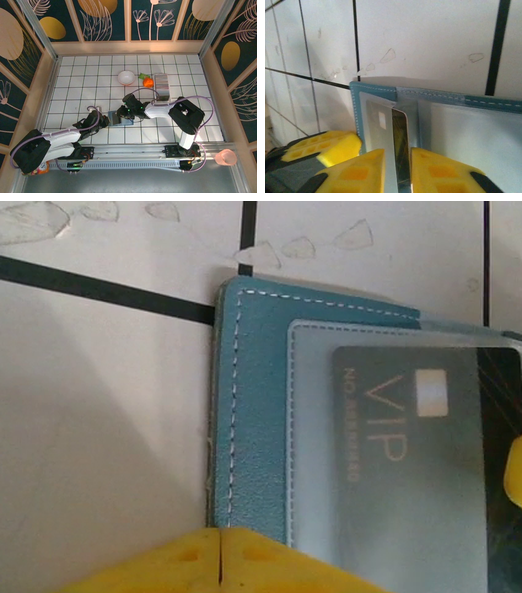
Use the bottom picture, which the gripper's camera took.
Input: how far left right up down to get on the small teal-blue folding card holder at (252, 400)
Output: Move 0.8 cm to the right and 2.5 cm up.
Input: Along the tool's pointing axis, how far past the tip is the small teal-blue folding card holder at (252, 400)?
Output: Looks like 1.7 cm.
